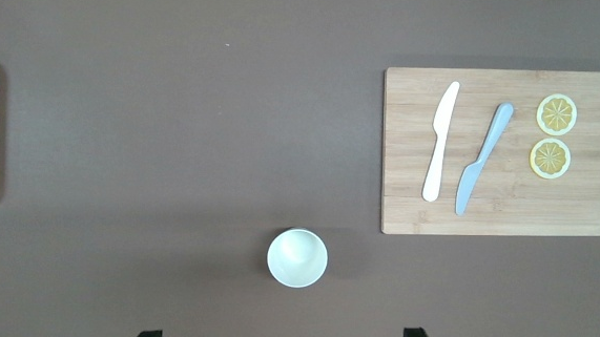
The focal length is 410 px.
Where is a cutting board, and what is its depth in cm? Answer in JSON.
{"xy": [498, 149], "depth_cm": 58.6}
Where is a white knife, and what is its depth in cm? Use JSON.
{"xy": [440, 140], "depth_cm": 58.2}
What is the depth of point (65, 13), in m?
0.581
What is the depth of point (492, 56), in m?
0.593
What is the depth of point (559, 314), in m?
0.615
